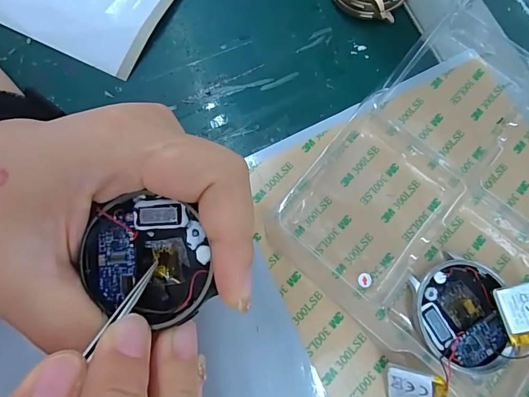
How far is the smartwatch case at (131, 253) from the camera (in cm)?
12.6
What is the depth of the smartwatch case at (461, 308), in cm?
16.8
